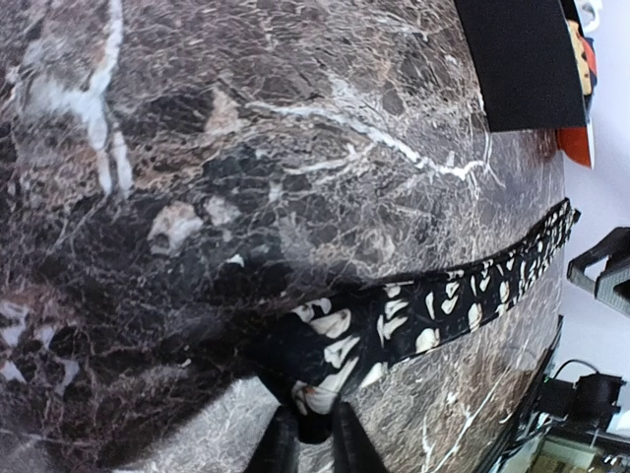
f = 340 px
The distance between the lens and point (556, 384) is 0.396 meters.
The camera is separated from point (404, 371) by 0.166 meters.
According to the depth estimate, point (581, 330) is 0.537 meters from the camera.
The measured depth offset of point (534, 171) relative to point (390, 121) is 0.166 meters.
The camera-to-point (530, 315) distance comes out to 0.336 meters.
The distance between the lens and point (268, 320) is 0.111 meters.
